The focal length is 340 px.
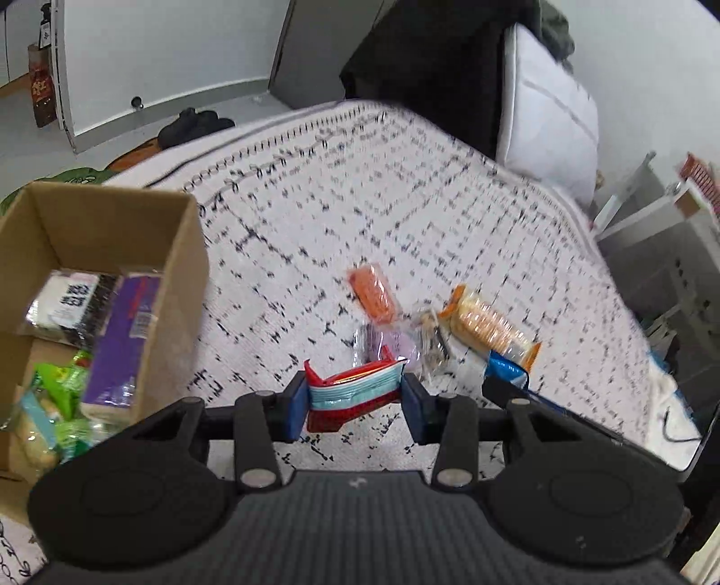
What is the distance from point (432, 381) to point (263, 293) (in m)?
0.149

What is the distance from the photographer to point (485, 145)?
0.455 m

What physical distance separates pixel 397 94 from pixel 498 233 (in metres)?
0.278

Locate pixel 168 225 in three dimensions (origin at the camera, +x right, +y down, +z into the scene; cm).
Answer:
(-12.0, -4.8, 18.5)

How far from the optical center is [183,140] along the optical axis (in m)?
0.882

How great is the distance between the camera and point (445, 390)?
0.826 feet

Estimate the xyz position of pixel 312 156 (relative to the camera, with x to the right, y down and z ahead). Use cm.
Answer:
(-5.1, -16.5, 35.7)

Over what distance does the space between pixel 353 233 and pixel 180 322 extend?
193 millimetres

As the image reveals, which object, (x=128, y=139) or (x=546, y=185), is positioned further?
(x=128, y=139)

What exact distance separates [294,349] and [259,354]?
0.026 meters

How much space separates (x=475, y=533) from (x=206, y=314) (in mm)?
235

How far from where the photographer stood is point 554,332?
327 mm

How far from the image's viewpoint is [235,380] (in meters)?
0.213

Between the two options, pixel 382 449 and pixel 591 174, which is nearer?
pixel 382 449

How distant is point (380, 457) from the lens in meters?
0.211

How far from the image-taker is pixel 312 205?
31.7 centimetres

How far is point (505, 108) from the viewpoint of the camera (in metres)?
0.422

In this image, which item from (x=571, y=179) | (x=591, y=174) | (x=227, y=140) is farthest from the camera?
(x=591, y=174)

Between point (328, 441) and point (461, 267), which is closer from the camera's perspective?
point (328, 441)

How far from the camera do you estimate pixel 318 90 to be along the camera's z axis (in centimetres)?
113.8

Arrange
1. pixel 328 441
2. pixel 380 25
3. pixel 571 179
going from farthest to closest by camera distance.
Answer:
pixel 571 179 > pixel 380 25 > pixel 328 441

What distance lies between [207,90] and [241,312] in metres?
1.267

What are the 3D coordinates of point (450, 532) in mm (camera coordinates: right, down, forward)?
(16, 39, 45)
